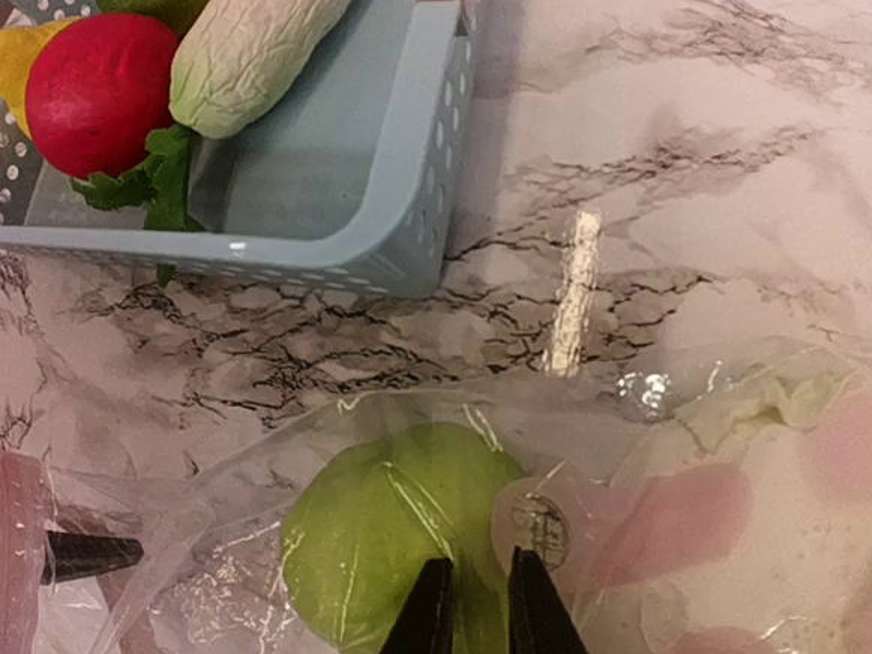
If you cropped inward from the right edge of this photo, which would be cut off first, the red fruit near column 98, row 86 or the green fruit near column 405, row 500?
A. the red fruit B. the green fruit

B

If you cropped rows off the top of the photo one at a time, which of the red fruit near column 98, row 86 or the green fruit near column 405, row 500 would disappear first?
A. the green fruit B. the red fruit

B

Taking the top-left corner as the origin, which would have the maximum y pixel coordinate, the green fruit near column 405, row 500 or the red fruit near column 98, row 86?
A. the red fruit B. the green fruit

B

Starting at the green fruit near column 405, row 500 in the picture, which horizontal direction leads away from the red fruit near column 98, row 86, left or right?
A. left B. right

B

